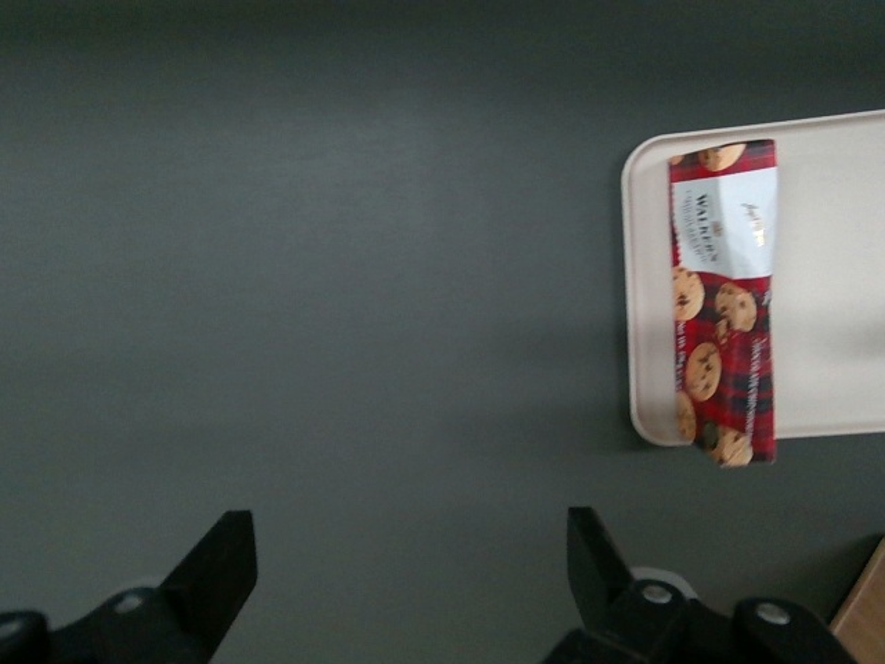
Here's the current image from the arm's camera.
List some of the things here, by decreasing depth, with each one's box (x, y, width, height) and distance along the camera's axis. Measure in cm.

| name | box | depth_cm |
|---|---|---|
| white tray | [622, 111, 263, 334] | 45.0 |
| red cookie packet | [669, 140, 108, 328] | 35.9 |

